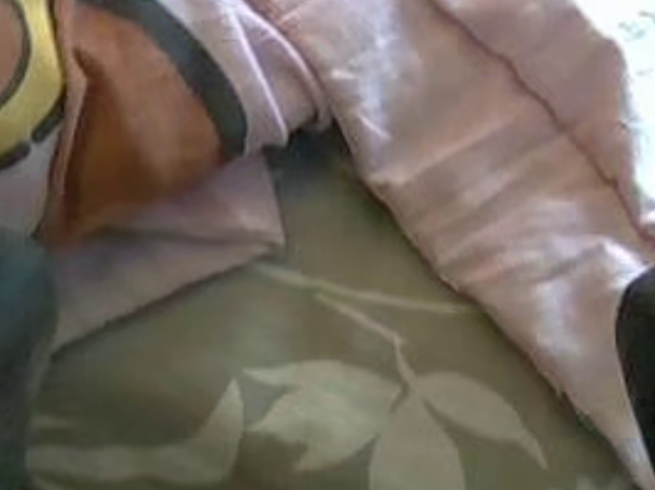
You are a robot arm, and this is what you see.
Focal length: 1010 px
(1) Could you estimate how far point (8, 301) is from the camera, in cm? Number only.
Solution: 8.5
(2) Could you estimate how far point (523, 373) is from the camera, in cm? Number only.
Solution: 29.2
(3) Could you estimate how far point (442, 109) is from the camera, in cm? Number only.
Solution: 29.7
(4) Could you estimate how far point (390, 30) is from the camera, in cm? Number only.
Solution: 29.5
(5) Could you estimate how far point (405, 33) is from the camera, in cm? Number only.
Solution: 29.6
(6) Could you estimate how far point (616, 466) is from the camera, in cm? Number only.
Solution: 28.3
